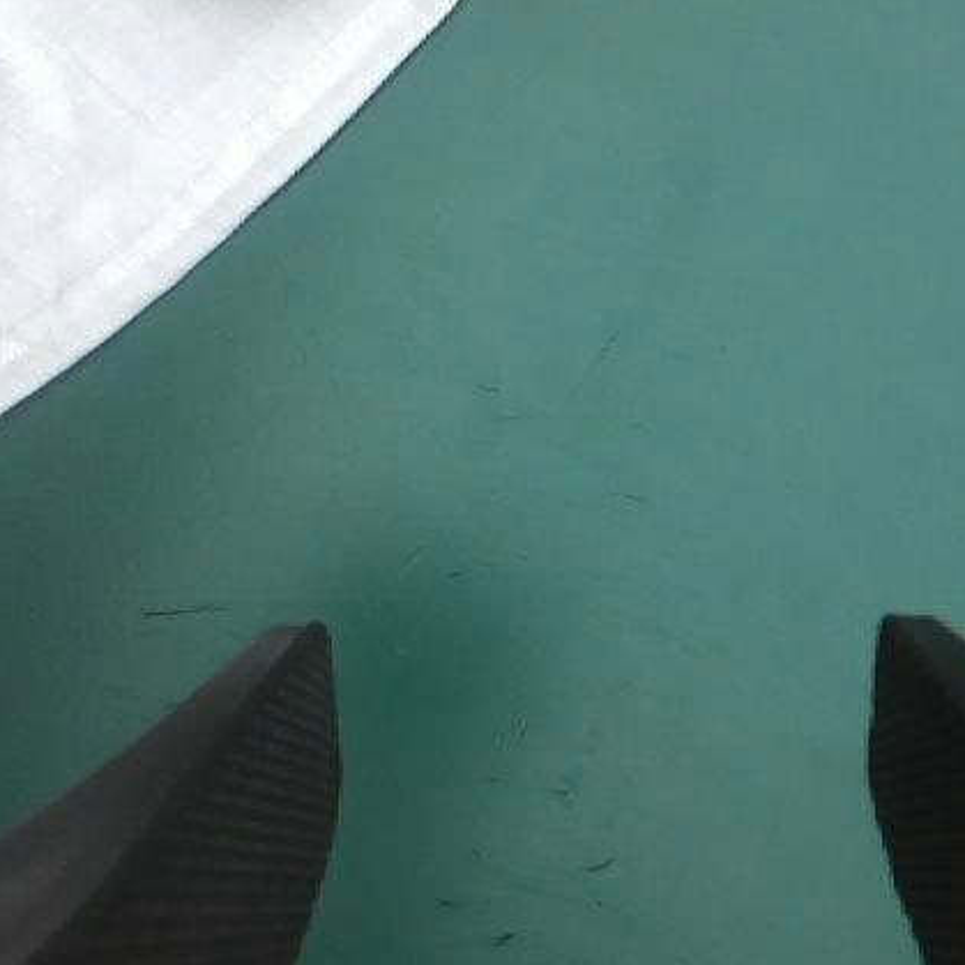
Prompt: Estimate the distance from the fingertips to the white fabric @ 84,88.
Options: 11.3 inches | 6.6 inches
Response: 11.3 inches

